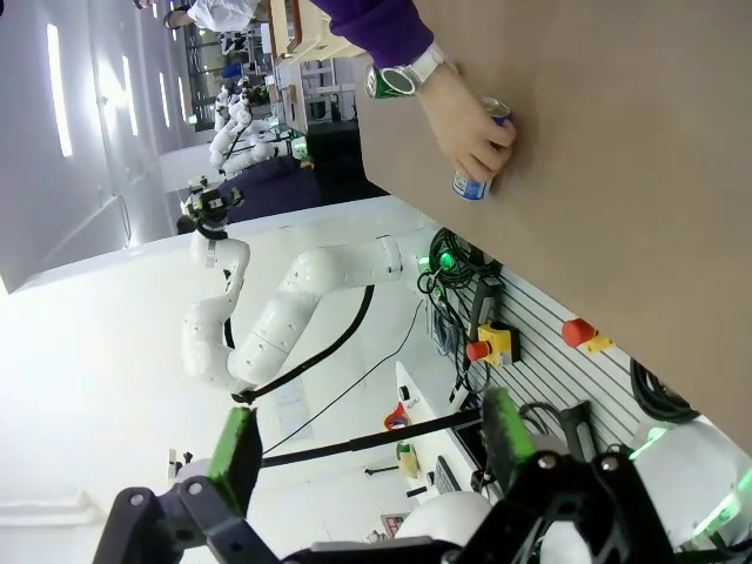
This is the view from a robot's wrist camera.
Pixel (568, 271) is 0.0 centimetres above the table.
